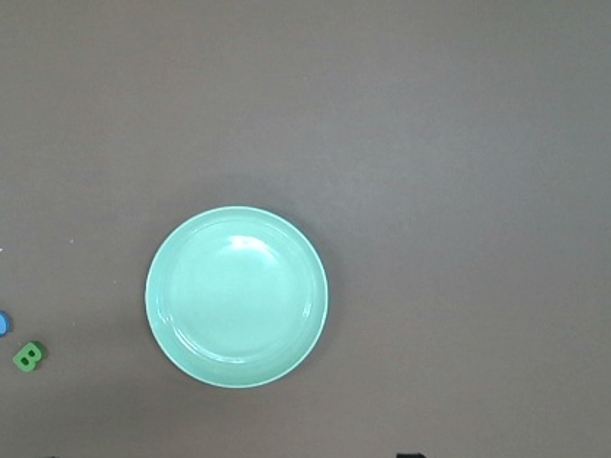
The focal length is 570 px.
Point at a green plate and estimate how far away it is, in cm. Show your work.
Pixel: (236, 283)
Opposite edges: (146, 297), (326, 297)
Apparent size = 326 - 146 = 180 px
Actual size ~ 19.6 cm
Depth = focal length * actual size / apparent size = 570 * 19.6 / 180 = 62.1 cm
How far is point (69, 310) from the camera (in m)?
0.64
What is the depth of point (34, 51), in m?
0.63
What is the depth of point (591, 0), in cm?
62.4
